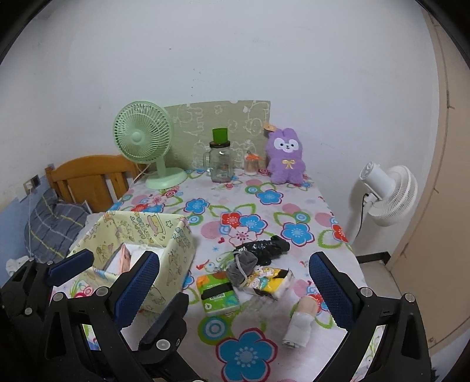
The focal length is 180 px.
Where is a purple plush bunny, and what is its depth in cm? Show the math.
Position in the image: (286, 157)
Opposite edges: (266, 156), (302, 154)
Size in pixels = √((302 − 266)² + (156 − 154)²) = 36 px
True size ≈ 13.1 cm
Depth = focal length × true size / size in pixels = 180 × 13.1 / 36 = 65.5 cm
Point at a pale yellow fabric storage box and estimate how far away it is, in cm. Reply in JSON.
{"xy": [176, 250], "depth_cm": 26.6}
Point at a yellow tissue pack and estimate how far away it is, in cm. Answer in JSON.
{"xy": [272, 281], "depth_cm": 24.9}
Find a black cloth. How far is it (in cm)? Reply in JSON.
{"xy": [266, 248], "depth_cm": 32.0}
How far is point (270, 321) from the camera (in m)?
0.23
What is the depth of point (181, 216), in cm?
31.5
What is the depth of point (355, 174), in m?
0.73
